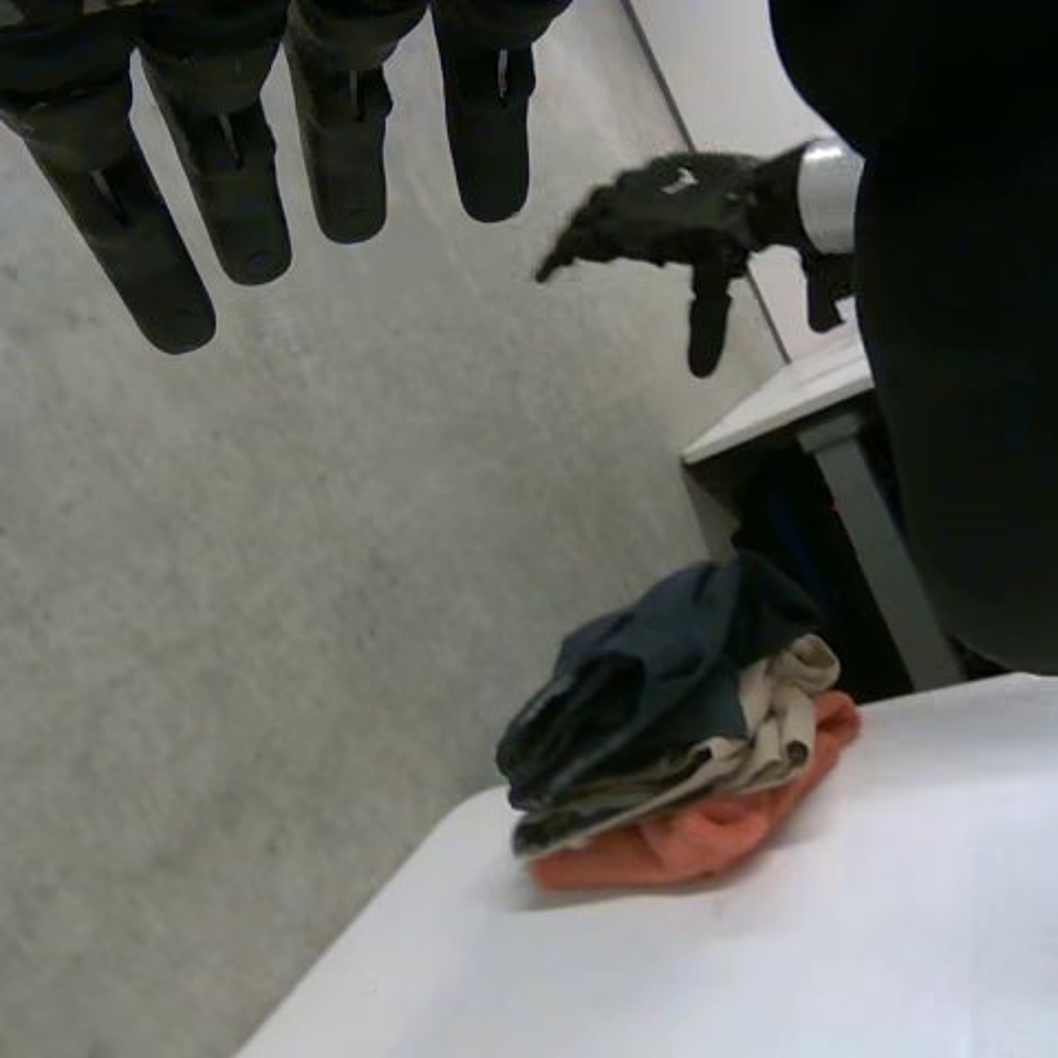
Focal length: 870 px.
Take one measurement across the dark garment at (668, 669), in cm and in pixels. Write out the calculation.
Actual size ≈ 24.0 cm
Edges: (509, 725), (817, 617)
Apparent size = √((817 - 509)² + (725 - 617)²) = 326 px
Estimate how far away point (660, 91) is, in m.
2.521
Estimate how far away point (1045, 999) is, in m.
0.382
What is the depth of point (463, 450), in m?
1.178
